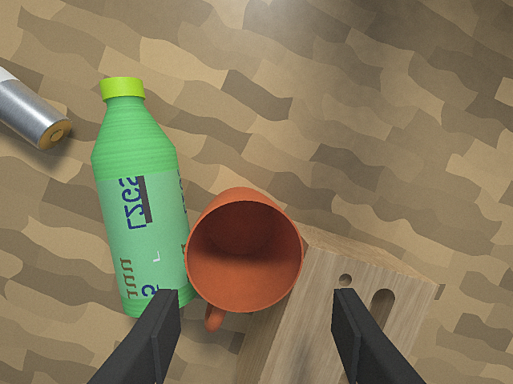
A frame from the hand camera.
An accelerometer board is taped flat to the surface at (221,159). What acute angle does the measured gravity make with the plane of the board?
Around 90°

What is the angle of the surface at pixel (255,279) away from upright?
Around 2°

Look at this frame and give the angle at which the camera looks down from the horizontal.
Around 81°

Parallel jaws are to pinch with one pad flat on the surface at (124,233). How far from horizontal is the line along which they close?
Around 74°

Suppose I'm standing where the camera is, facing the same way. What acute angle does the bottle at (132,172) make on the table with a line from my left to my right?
Around 82°

